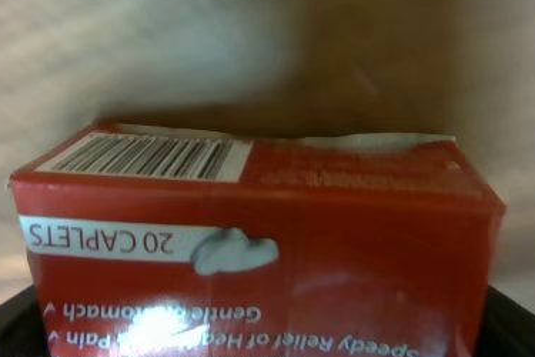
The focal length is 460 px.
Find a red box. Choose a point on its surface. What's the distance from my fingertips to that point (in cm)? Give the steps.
Where the fingertips would meet: pixel (254, 289), depth ~ 9.5 cm
Red box: pixel (241, 257), depth ~ 6.5 cm
Forward = object depth - fingertip depth = 6.5 - 9.5 = -3.0 cm
Right of the fingertips ~ -0.2 cm
Down from the fingertips ~ -1.5 cm
Total distance = sqrt(forward**2 + right**2 + down**2) = sqrt((-3.0)**2 + (-0.2)**2 + (-1.5)**2) = 3.4 cm
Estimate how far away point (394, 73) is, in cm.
8.5
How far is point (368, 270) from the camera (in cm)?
6.5
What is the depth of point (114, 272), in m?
0.067
